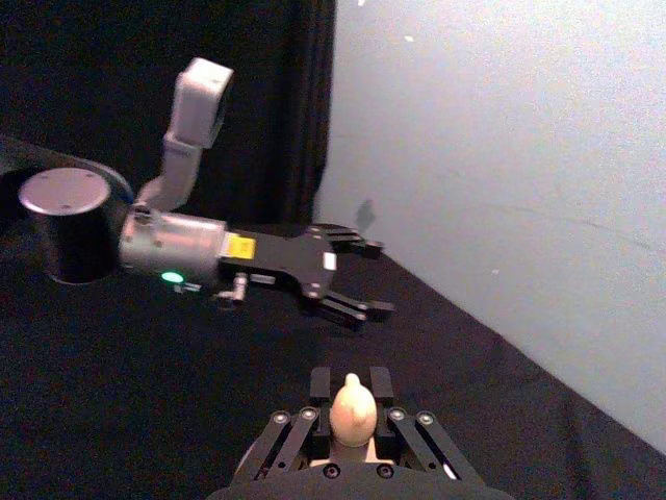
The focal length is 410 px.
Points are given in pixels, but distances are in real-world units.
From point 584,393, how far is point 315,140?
72.3cm

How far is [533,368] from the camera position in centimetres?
47.6

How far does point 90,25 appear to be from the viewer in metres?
0.744

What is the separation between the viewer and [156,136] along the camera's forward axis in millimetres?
861

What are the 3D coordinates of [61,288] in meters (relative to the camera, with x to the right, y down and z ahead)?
(-0.351, 0.049, 0.529)

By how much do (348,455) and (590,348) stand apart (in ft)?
1.359

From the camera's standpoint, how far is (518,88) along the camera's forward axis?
1.644 feet

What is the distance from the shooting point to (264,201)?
1.015 metres

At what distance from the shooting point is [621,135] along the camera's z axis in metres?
0.402

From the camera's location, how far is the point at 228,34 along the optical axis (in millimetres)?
844

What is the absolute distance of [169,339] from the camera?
46.1 cm

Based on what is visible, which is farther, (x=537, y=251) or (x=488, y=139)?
(x=488, y=139)

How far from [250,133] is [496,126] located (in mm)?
580

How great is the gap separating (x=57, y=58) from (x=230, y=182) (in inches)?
15.47

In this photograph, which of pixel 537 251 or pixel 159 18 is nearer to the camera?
pixel 537 251

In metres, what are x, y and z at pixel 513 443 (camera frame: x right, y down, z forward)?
(0.167, 0.176, 0.371)

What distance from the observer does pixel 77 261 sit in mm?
313

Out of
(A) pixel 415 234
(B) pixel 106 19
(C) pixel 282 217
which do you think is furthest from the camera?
(C) pixel 282 217

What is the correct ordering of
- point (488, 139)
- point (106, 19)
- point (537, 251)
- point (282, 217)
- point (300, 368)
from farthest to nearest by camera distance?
point (282, 217), point (106, 19), point (488, 139), point (537, 251), point (300, 368)

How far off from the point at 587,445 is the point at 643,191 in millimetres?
245

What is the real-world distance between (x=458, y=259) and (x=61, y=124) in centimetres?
77.3

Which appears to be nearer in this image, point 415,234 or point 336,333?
point 336,333

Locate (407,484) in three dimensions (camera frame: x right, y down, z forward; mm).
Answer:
(17, 53, 92)
